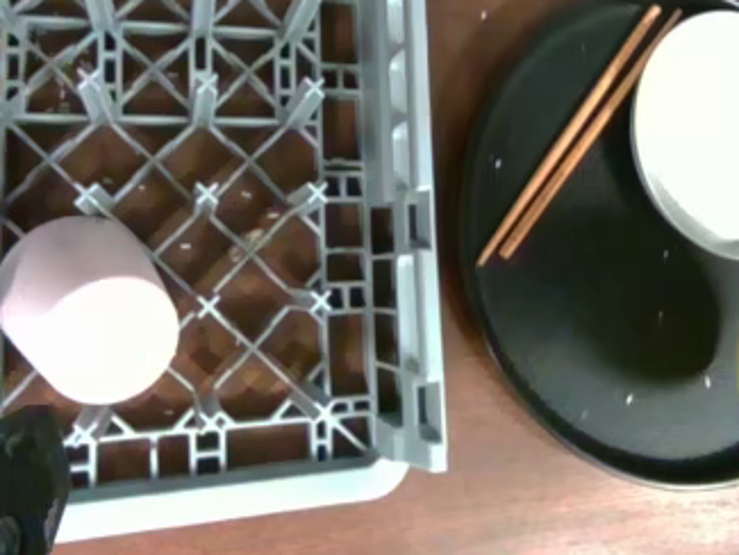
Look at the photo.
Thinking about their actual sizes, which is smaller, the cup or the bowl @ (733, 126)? cup
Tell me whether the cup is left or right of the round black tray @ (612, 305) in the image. left
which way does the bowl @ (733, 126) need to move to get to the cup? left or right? left
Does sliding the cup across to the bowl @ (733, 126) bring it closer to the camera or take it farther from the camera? farther
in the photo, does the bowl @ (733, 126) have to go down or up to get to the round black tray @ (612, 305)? down
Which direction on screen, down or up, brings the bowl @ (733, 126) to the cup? down
